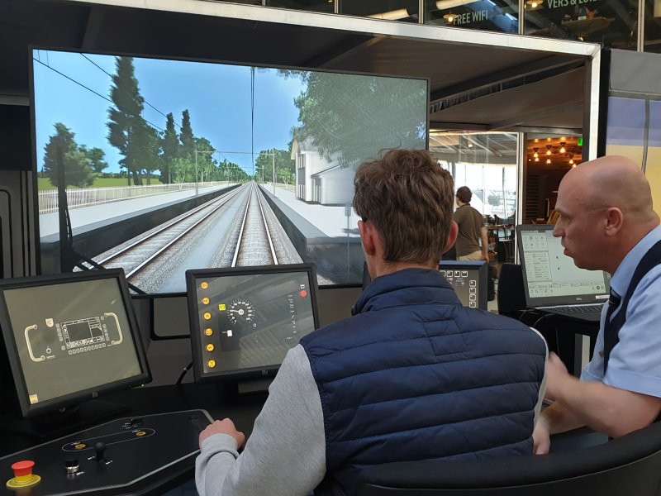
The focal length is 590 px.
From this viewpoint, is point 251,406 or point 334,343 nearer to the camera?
point 334,343

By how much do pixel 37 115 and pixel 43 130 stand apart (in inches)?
2.5

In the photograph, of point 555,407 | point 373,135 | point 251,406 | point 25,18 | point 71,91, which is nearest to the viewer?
point 555,407

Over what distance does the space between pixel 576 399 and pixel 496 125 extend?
9.21 metres

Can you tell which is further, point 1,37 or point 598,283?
point 1,37

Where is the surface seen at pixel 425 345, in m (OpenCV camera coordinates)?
(0.15, 0.16, 0.96)

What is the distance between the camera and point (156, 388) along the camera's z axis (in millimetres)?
2092

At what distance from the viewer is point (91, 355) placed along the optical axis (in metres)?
1.74

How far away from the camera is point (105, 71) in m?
2.50

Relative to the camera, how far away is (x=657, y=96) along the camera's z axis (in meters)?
4.15

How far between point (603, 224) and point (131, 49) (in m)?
4.64

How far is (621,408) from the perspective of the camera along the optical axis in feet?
4.36

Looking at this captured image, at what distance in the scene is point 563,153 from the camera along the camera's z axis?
1352 cm

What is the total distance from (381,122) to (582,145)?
1.94 meters

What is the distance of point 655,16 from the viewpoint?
533 cm

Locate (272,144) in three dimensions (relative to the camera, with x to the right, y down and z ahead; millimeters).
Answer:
(-281, -500, 2834)

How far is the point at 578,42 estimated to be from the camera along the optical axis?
380 centimetres

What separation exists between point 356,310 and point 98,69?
1945 mm

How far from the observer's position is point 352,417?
90 centimetres

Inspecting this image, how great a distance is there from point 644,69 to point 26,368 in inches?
167

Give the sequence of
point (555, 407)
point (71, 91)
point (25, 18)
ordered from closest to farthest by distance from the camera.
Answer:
1. point (555, 407)
2. point (71, 91)
3. point (25, 18)

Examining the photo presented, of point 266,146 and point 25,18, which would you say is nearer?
point 266,146

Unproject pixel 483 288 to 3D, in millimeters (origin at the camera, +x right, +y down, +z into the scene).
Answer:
(631, 168, 2418)
